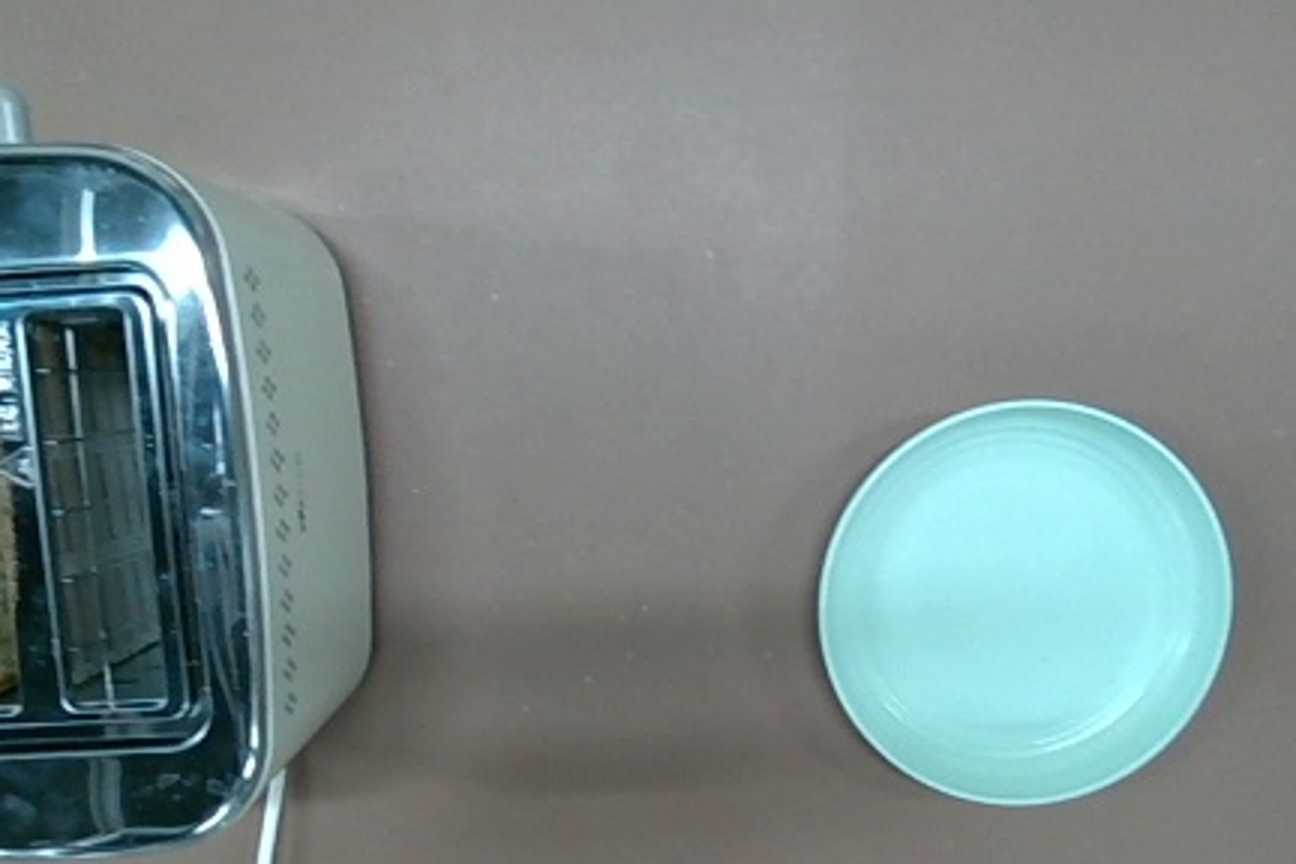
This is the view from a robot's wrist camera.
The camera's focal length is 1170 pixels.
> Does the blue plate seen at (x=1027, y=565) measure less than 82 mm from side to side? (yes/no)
No
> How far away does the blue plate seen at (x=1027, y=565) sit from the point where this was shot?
About 574 mm
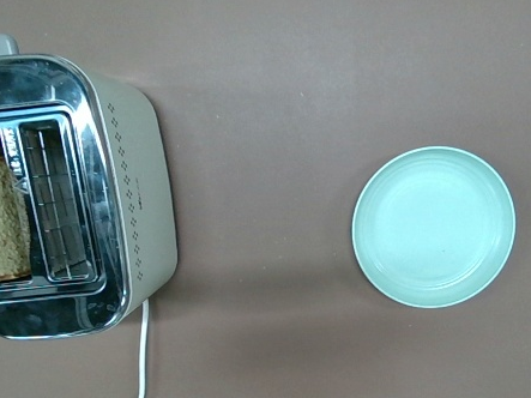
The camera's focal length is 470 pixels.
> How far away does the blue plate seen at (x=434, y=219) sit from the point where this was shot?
About 580 mm
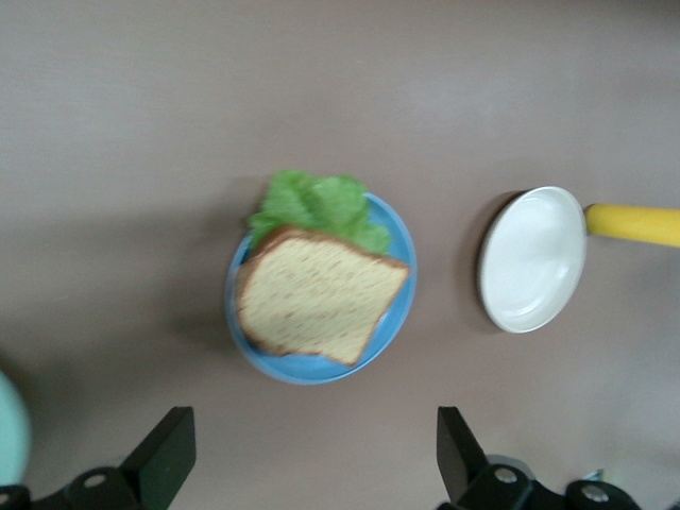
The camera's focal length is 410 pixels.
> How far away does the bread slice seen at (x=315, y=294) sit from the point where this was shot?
About 364 mm
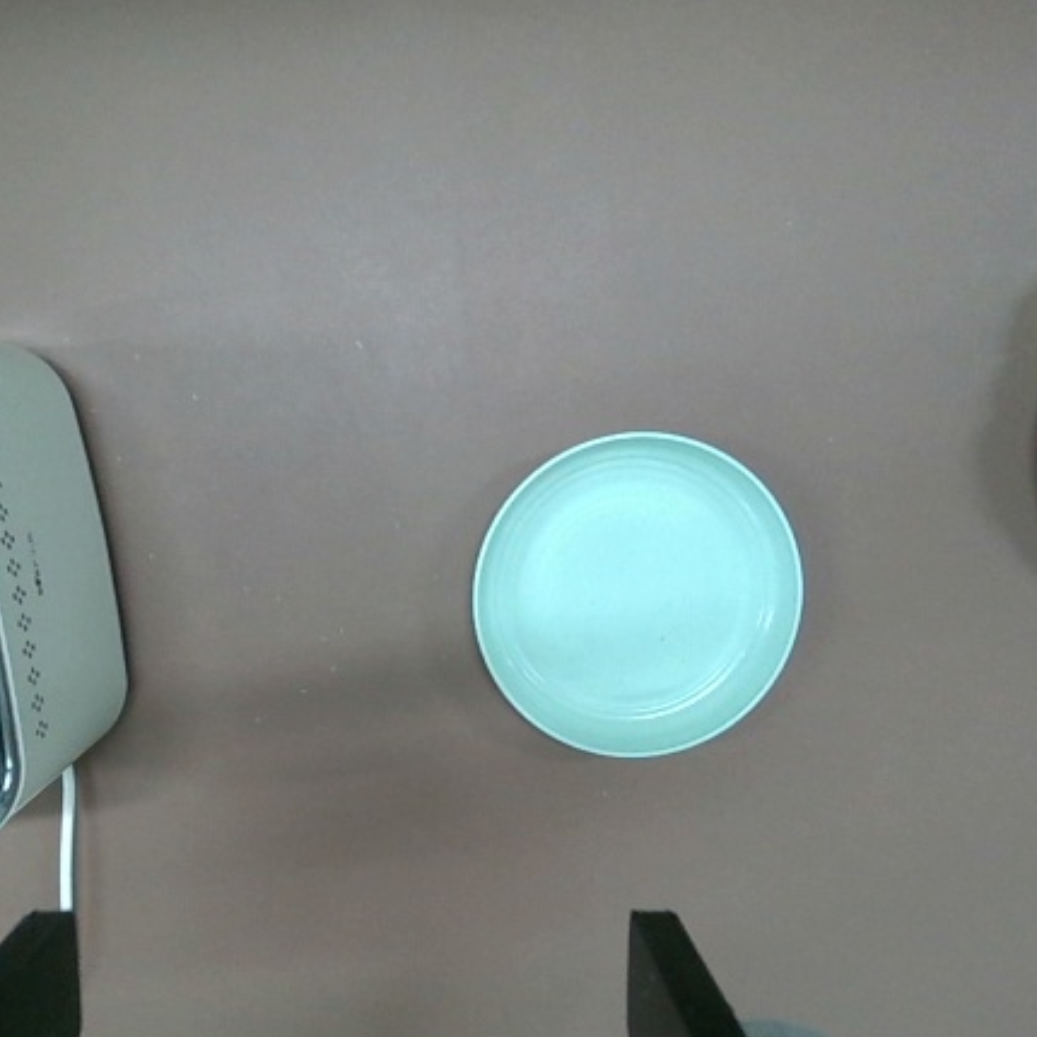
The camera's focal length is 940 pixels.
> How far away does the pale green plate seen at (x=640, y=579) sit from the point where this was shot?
About 580 mm
